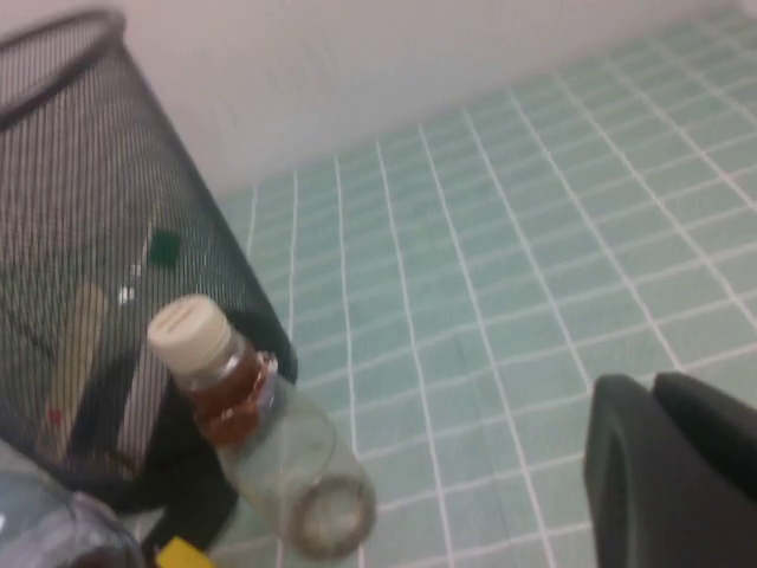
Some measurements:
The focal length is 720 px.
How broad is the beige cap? approximately 3.4 cm
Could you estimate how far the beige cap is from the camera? approximately 31.7 cm
